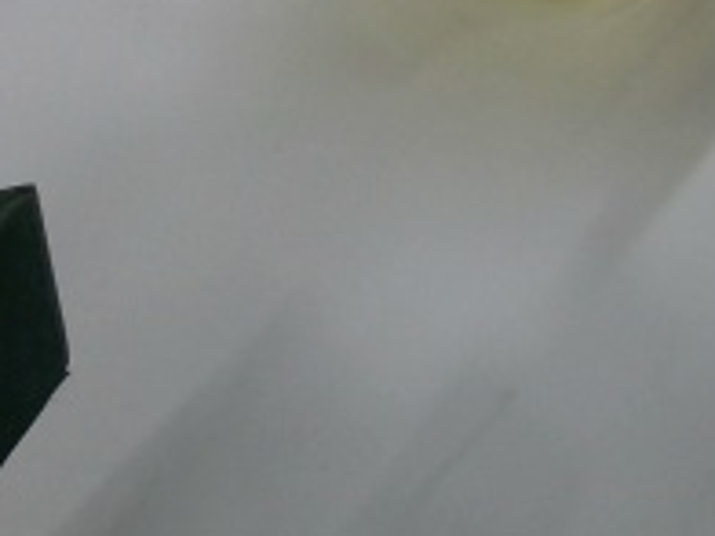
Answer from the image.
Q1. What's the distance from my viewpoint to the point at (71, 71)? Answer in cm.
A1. The point at (71, 71) sits about 15.9 cm away.

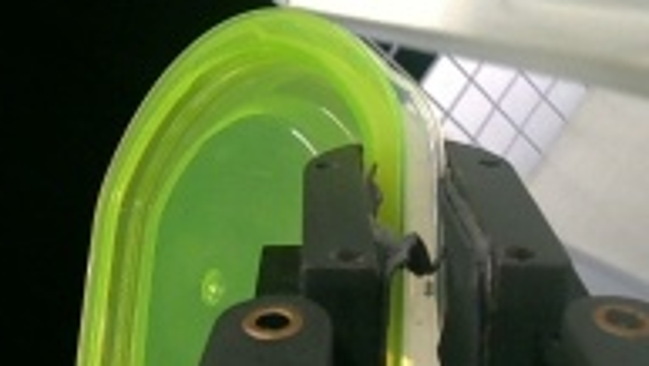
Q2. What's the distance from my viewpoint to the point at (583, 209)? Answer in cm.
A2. The point at (583, 209) sits about 40.0 cm away.

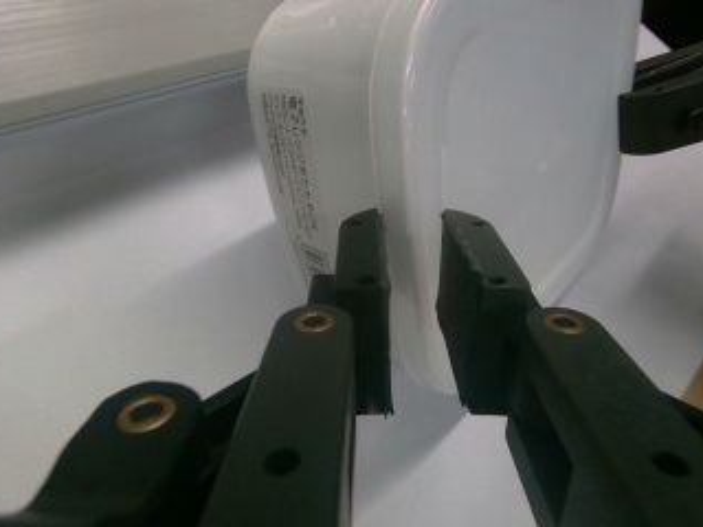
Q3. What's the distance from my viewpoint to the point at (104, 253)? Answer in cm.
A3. The point at (104, 253) sits about 16.5 cm away.

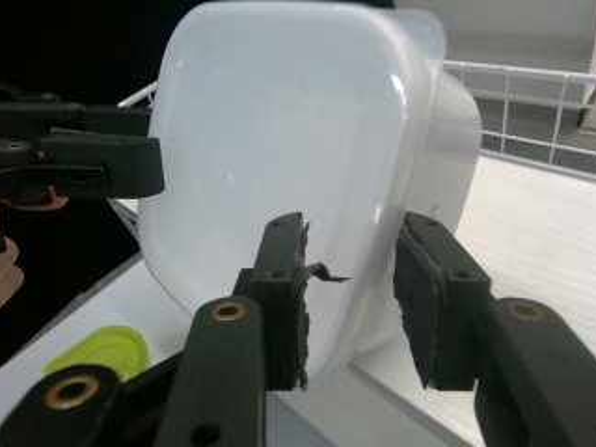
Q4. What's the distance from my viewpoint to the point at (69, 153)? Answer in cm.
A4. The point at (69, 153) sits about 15.1 cm away.

